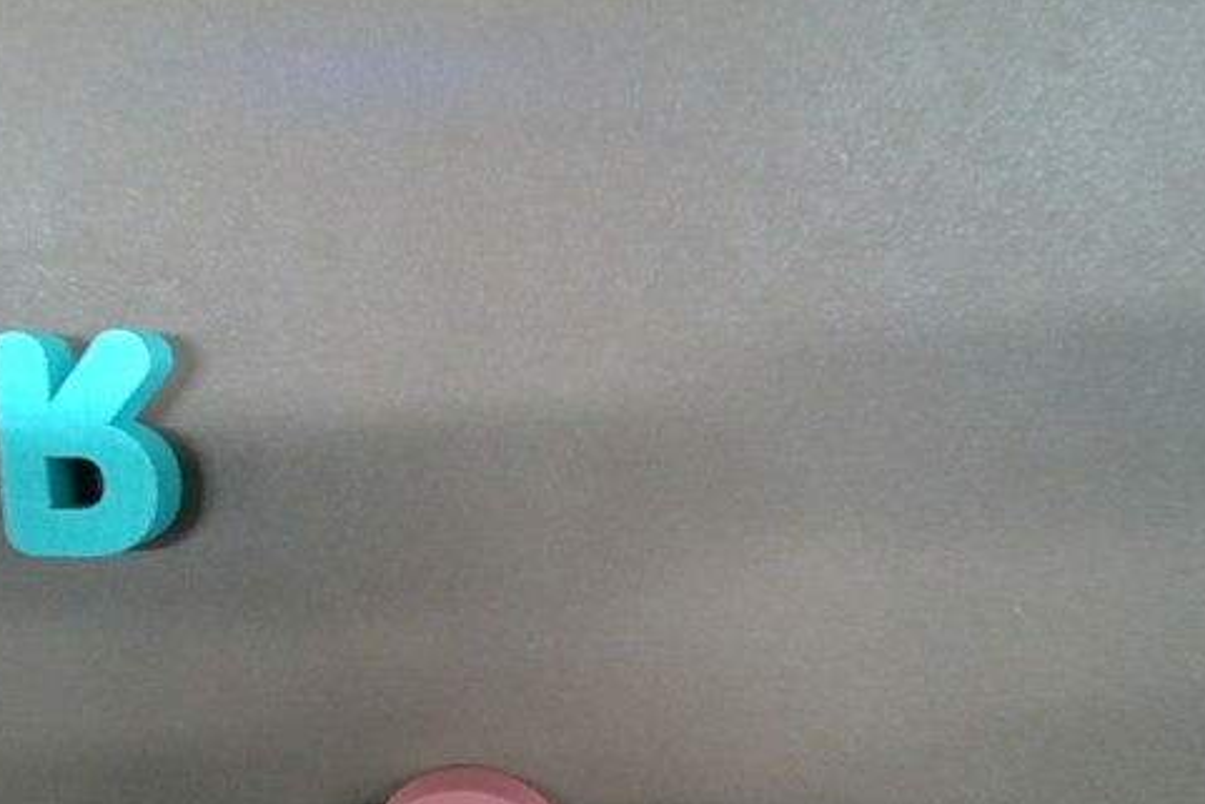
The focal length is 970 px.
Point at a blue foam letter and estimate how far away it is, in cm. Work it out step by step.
Position in the image: (63, 414)
Opposite edges: (79, 358), (95, 555)
Span in the image = √((95 - 79)² + (555 - 358)²) = 198 px
Physical span ≈ 2.9 cm
Depth = focal length · physical span / span in the image = 970 · 2.9 / 198 = 14.2 cm
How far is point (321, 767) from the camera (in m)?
0.157
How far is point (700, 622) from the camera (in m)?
0.146
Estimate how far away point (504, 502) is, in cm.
14.6
